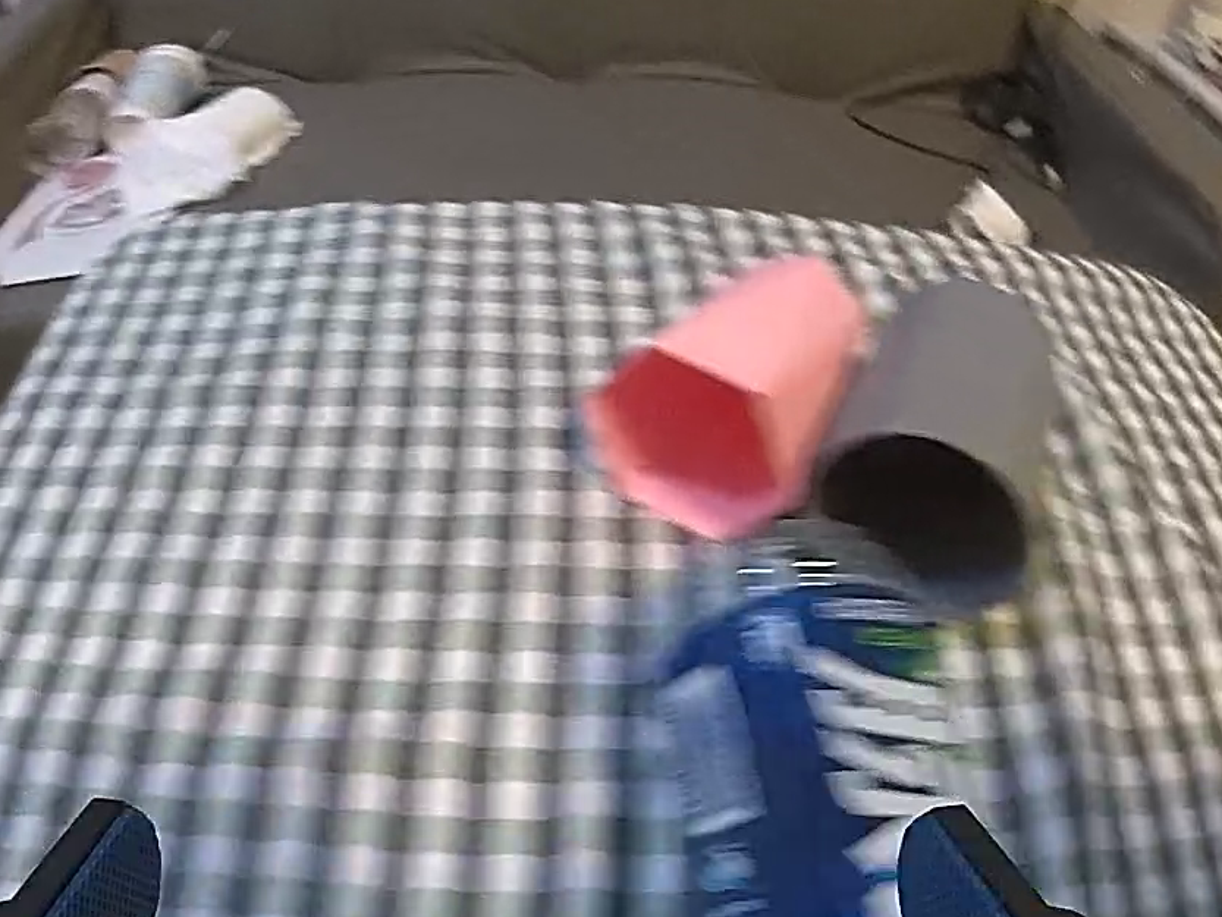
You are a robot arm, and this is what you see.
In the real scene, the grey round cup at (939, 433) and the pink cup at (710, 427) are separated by 6.9 centimeters, point to point.
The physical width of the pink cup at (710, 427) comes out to 6.1 centimeters.
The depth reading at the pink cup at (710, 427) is 25.9 centimeters.
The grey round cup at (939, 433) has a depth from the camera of 21.5 centimeters.
